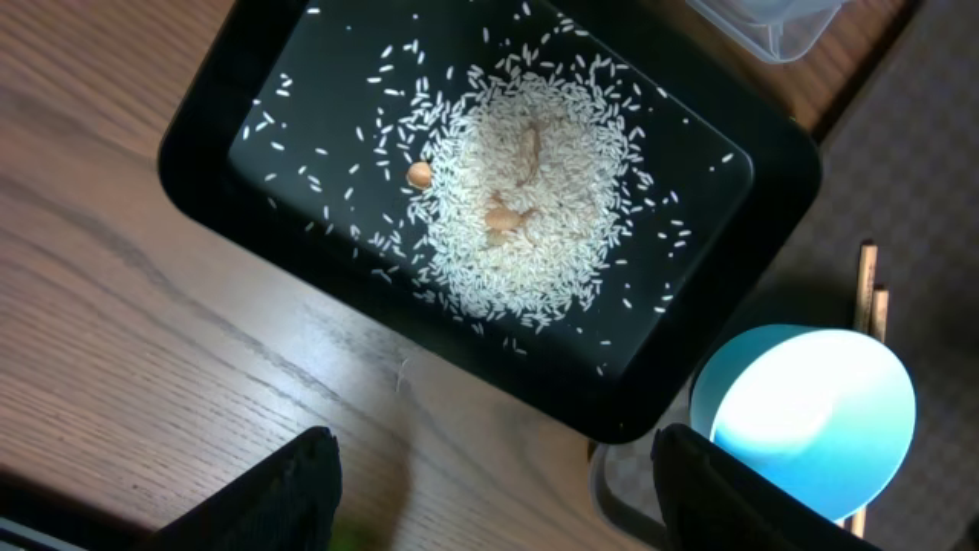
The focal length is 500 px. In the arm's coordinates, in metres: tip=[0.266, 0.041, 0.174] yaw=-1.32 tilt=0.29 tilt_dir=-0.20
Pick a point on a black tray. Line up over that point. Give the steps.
Black tray: pixel (745, 196)
Going straight down, the gripper lands at: (447, 274)
Error right in the image ≈ 0.170 m
Error up in the image ≈ 0.043 m
Image right, in the arm's axes = (cos(yaw), sin(yaw)) = (cos(-1.32), sin(-1.32)) = (0.248, -0.969)
Image up, in the arm's axes = (-sin(yaw), cos(yaw)) = (0.969, 0.248)
Move = error right × image right + error up × image up = 0.170 × (0.248, -0.969) + 0.043 × (0.969, 0.248) = (0.084, -0.154) m
New position = tip + move = (0.266, 0.041) + (0.084, -0.154) = (0.350, -0.113) m
Distance to move = √(0.084² + (-0.154)²) = 0.175 m
Lined up before the move (within 0.02 m)? 0.175 ≥ 0.02, so no
